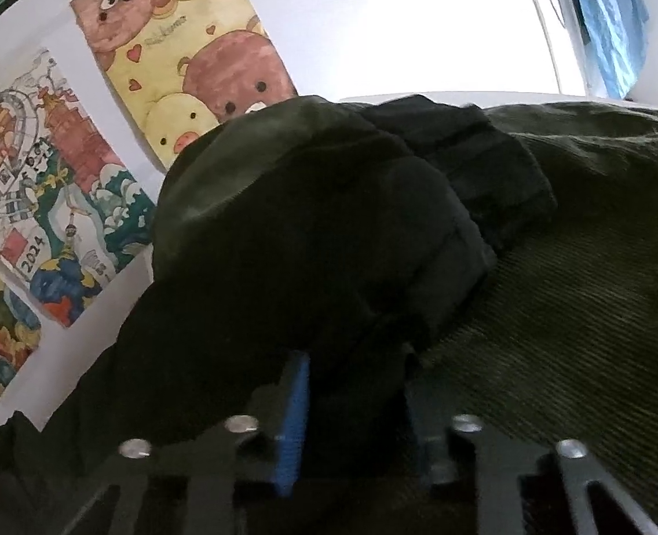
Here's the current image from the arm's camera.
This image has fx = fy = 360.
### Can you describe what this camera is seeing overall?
A heap of dark, greenish-black fabric fills most of the view, with the black gripper's fingers in front of it at the bottom. Behind it is a pale wall with colourful illustrated pictures on the left, and there is a bright white area and something shiny and blue at the upper right.

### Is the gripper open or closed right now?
It looks open.

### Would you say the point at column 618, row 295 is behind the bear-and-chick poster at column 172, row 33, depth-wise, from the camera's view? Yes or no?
no

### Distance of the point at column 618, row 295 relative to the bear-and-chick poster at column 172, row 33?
600 millimeters

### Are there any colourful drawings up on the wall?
Yes, there are colourful drawings on the wall at the left.

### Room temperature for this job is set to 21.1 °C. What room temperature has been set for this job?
21.1 °C

